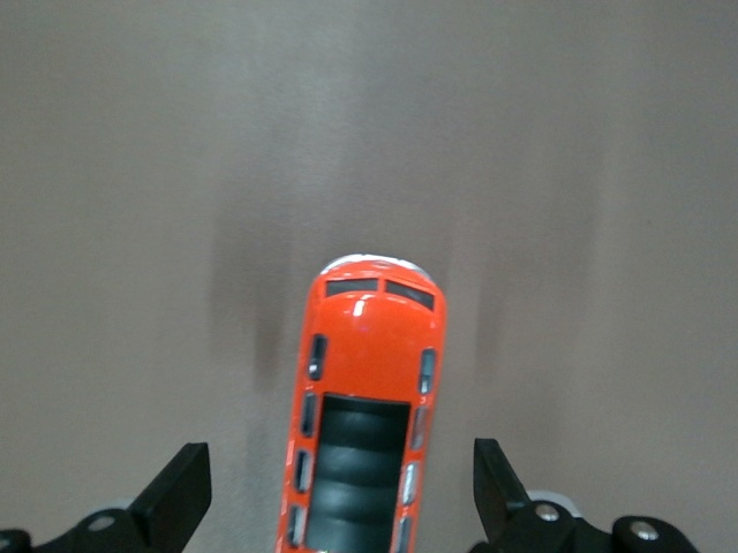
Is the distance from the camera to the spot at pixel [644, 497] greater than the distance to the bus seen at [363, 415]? yep
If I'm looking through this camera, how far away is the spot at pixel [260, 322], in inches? around 7.2 in
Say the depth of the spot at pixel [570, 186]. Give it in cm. around 18.5 cm
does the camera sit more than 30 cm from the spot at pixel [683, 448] nope
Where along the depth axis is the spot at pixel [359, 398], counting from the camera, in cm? around 14.3 cm
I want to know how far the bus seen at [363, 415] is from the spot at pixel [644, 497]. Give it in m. around 0.140 m
